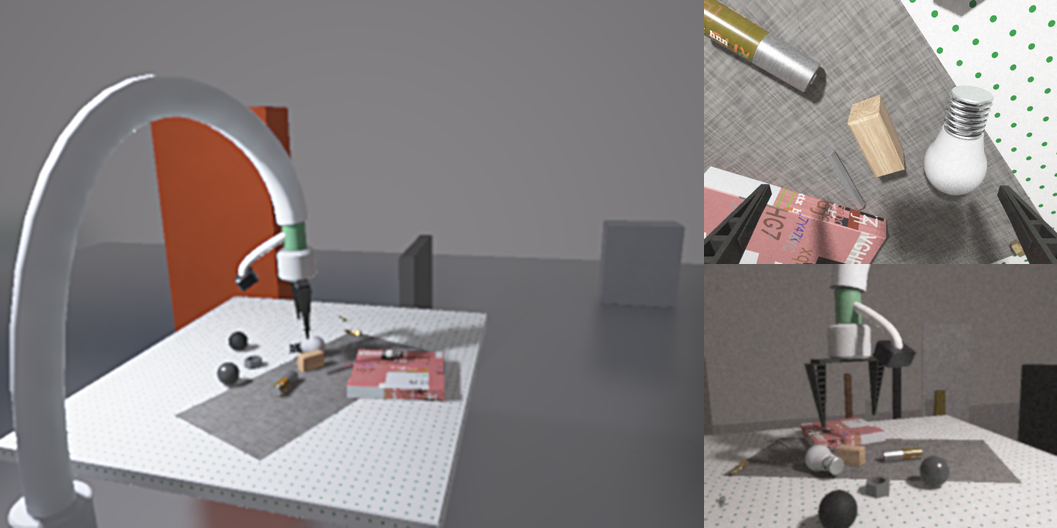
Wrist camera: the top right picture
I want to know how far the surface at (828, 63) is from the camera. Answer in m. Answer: Estimated at 0.179 m.
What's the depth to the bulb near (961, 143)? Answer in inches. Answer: About 6.6 in from the camera.
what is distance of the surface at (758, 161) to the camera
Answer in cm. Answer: Maybe 22.2 cm.
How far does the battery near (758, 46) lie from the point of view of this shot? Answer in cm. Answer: The camera is 15.4 cm from the battery near (758, 46).
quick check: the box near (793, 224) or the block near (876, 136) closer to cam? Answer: That's the block.
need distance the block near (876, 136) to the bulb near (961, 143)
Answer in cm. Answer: Somewhere around 5.1 cm.
